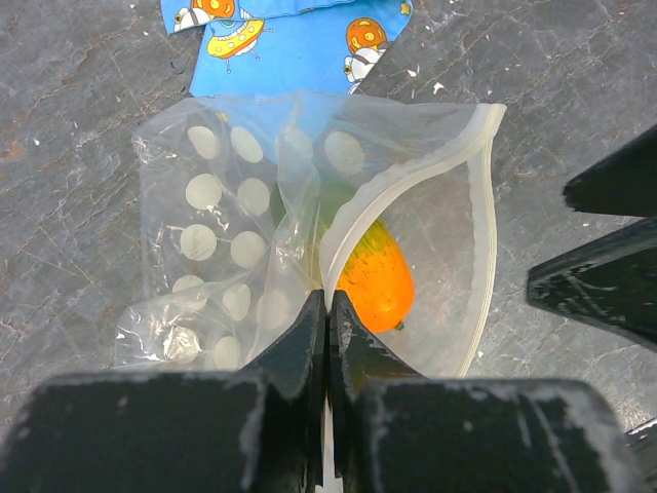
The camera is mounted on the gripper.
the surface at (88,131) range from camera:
319 millimeters.
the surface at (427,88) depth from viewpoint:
341 millimeters.
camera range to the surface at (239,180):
320 millimeters.
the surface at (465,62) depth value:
343 millimeters.
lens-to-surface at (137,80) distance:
322 millimeters.
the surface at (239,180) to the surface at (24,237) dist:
178 millimeters.
